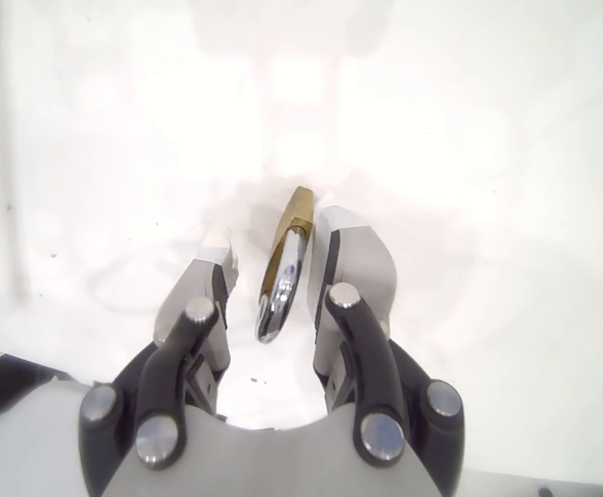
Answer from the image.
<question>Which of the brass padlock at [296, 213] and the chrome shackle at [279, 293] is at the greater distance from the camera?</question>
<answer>brass padlock</answer>
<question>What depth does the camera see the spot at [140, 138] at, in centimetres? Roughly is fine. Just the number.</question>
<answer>12</answer>
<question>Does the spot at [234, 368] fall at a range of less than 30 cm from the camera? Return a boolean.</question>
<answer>true</answer>
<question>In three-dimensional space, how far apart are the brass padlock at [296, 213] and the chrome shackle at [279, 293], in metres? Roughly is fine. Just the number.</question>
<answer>0.03</answer>
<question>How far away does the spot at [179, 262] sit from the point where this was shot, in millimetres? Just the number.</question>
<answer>158</answer>
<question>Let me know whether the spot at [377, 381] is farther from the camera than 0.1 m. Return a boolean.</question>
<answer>false</answer>
